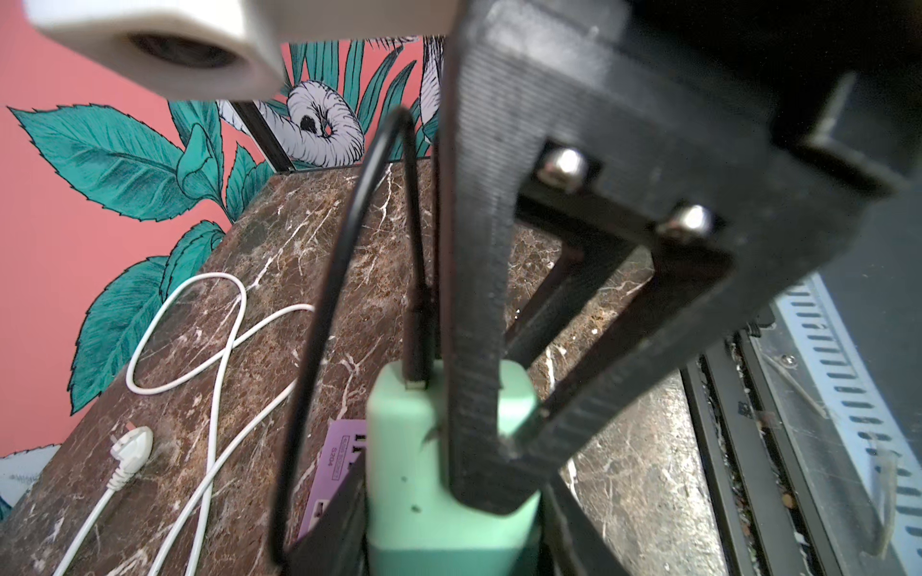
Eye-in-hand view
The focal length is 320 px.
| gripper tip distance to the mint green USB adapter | 25 millimetres |
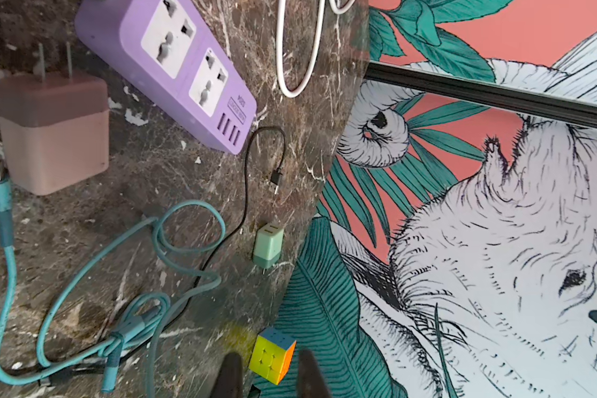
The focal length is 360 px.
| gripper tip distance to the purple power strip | 157 millimetres |
